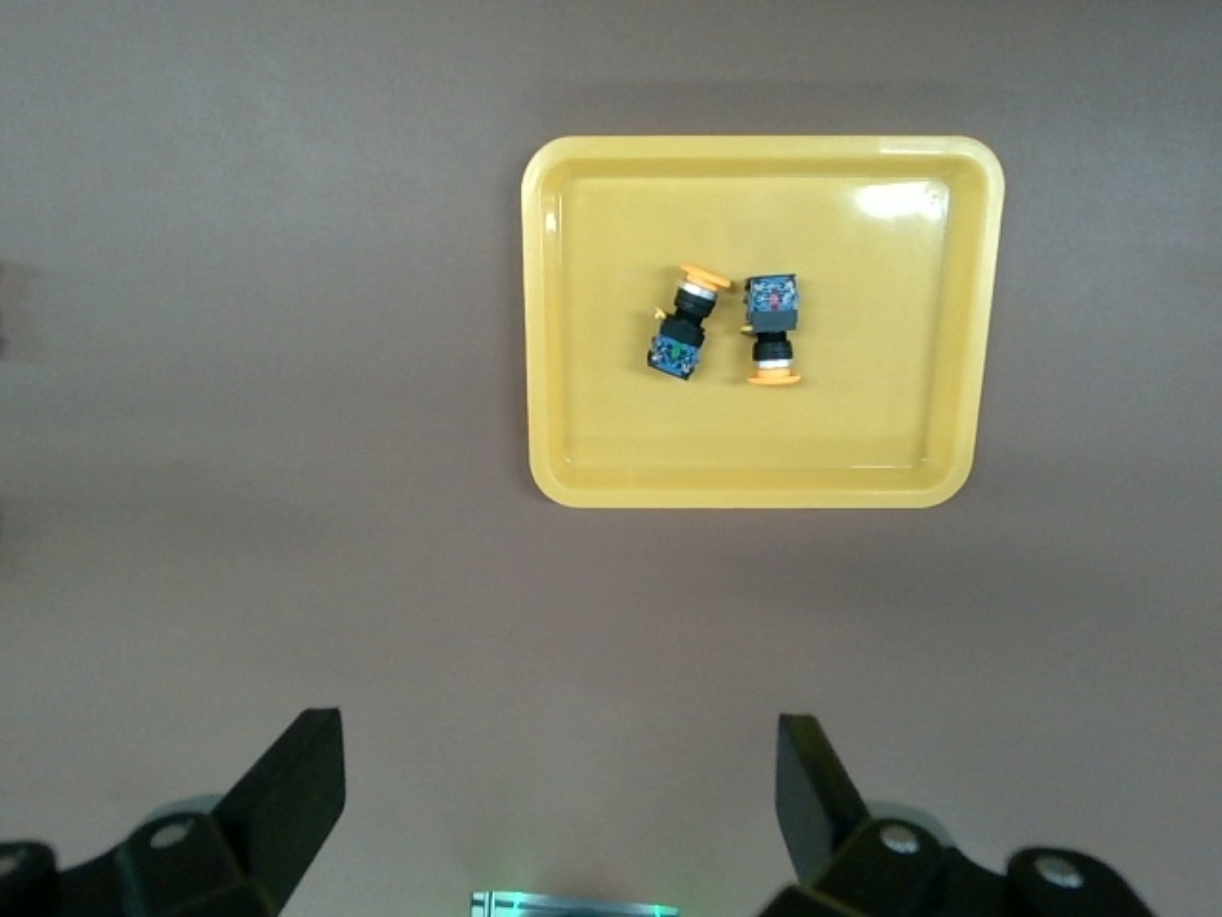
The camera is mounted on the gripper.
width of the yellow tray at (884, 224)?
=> My estimate is 333mm.
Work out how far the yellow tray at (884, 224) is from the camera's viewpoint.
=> 536mm.
